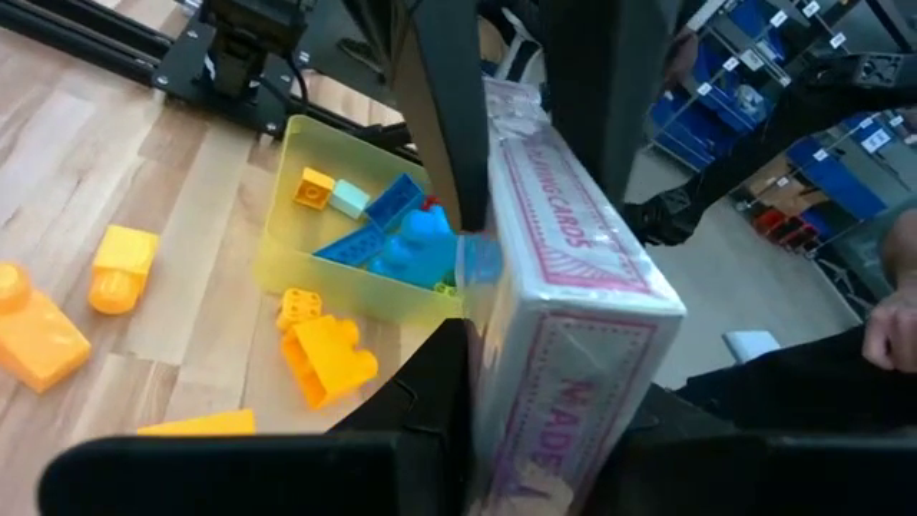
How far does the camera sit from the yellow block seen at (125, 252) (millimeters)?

Roughly 321 millimeters from the viewpoint.

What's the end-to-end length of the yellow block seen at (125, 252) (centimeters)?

Around 6.0 centimeters long.

